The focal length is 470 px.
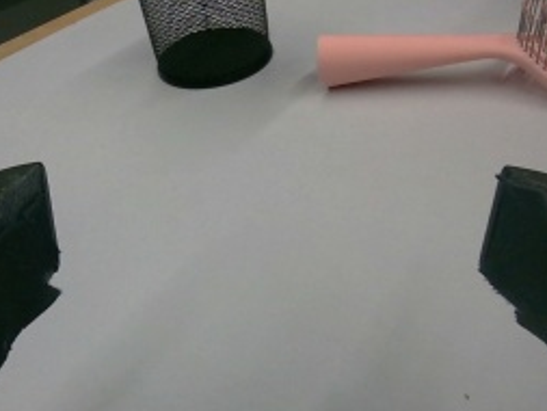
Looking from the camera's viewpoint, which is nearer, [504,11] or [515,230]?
[515,230]

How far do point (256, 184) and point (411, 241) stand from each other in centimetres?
7.8

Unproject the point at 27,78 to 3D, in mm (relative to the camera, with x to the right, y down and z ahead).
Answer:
(-196, -100, 357)

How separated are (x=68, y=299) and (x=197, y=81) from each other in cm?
17.1

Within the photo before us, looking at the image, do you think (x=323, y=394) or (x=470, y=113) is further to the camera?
(x=470, y=113)

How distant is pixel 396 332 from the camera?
16.5 centimetres

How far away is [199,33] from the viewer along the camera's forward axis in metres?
0.288

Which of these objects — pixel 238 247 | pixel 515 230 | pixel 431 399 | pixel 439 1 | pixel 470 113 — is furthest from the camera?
pixel 439 1

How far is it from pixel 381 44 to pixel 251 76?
88mm

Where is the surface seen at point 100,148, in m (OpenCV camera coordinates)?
(-0.102, -0.034, 0.270)

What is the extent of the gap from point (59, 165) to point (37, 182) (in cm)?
19.6

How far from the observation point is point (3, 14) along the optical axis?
4.945 feet

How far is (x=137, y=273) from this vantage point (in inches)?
7.70

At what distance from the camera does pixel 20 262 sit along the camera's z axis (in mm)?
77

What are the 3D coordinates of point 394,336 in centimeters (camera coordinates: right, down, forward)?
(4.1, 4.5, 16.4)

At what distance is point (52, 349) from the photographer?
0.563 ft

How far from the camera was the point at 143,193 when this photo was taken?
235 mm

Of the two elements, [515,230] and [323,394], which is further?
[323,394]

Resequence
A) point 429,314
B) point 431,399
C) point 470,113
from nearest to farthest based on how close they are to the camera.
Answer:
point 431,399 < point 429,314 < point 470,113

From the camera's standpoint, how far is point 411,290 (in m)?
0.176

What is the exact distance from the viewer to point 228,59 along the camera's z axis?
302mm

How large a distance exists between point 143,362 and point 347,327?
0.073 m

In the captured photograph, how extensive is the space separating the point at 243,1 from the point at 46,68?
183 mm
